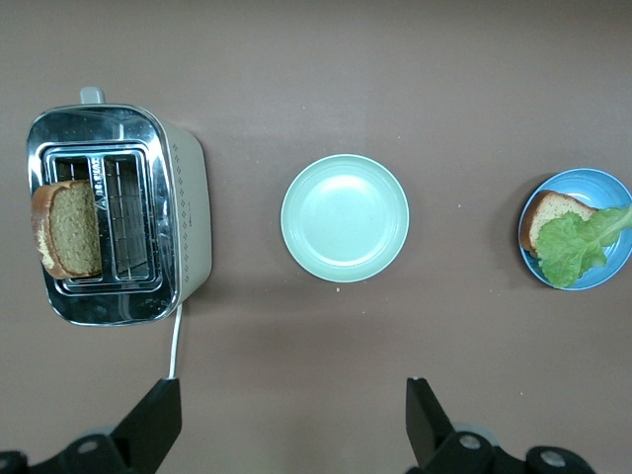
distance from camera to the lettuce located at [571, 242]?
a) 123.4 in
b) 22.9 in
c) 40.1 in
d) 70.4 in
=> b
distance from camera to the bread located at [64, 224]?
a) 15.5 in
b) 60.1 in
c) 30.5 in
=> a
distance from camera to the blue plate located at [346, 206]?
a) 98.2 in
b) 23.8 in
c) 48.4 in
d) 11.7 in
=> b
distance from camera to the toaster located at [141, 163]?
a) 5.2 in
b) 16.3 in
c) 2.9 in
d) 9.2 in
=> b
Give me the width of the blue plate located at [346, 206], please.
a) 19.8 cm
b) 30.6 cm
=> a
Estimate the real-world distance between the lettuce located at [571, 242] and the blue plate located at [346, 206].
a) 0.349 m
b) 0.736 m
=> a
